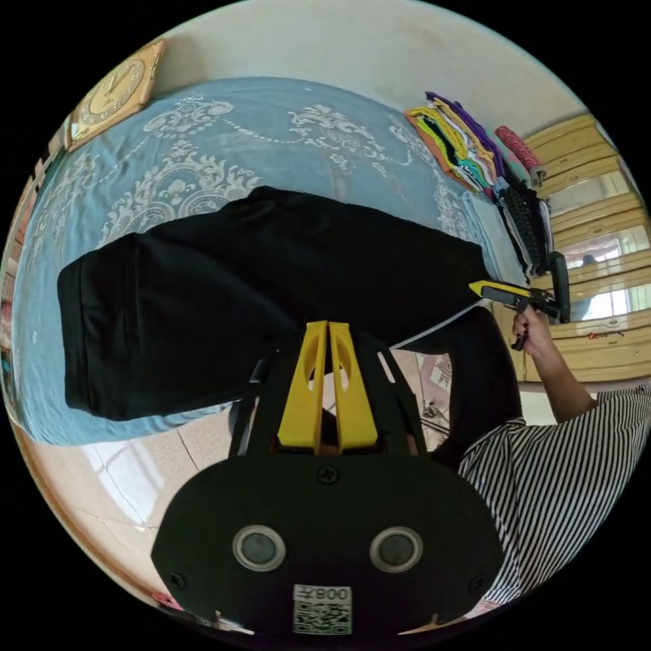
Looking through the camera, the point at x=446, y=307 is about 39 centimeters away.
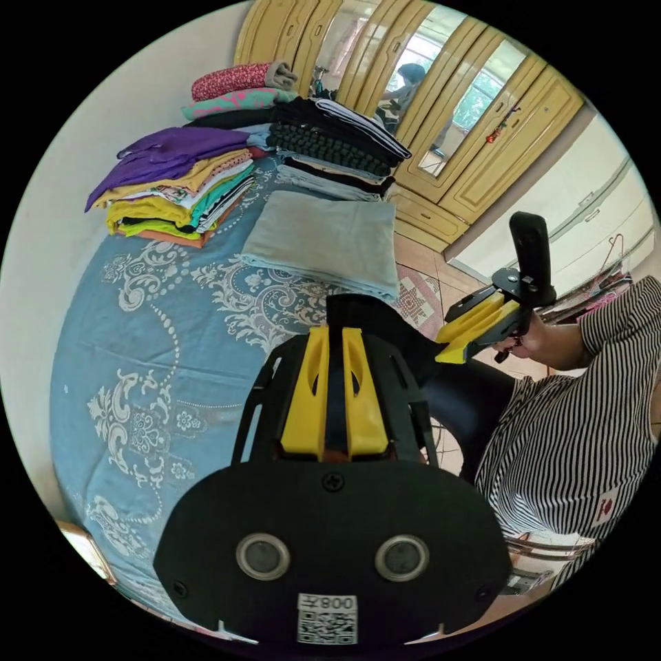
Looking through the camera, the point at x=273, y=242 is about 42 centimeters away.
